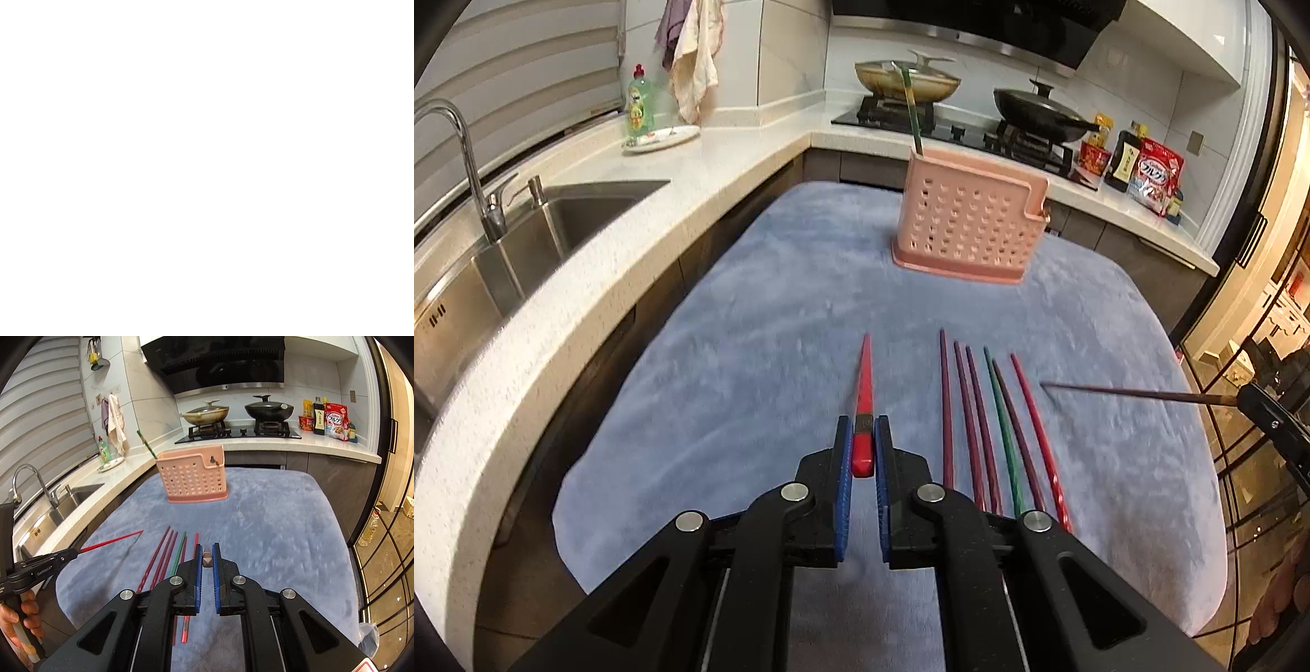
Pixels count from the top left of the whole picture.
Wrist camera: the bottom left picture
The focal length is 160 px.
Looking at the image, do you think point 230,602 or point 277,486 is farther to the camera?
point 277,486

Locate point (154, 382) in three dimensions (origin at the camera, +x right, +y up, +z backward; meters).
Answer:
(-0.389, 0.925, -0.845)

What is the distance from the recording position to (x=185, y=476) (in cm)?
42.1

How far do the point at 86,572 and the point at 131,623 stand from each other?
0.393 m

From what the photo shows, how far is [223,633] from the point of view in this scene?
187 mm

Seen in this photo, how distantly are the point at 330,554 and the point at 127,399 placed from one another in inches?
45.02

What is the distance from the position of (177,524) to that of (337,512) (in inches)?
38.62

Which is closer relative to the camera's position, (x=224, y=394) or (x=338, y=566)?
(x=338, y=566)

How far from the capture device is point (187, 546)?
34.1cm

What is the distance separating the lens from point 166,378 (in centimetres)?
89.2

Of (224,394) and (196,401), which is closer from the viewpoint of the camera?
(224,394)

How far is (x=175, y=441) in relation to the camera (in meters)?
1.011

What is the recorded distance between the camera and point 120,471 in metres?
0.711

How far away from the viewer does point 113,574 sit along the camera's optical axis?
0.294 m

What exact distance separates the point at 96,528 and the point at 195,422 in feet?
2.728

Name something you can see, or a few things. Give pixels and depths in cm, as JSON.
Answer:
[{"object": "brown chopstick", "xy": [207, 559], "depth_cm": 11.5}, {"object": "perforated pink plastic basket", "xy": [193, 480], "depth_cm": 43.0}]

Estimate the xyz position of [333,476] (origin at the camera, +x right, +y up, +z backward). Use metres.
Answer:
(0.681, 0.184, -0.664)

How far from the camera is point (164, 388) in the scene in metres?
0.973
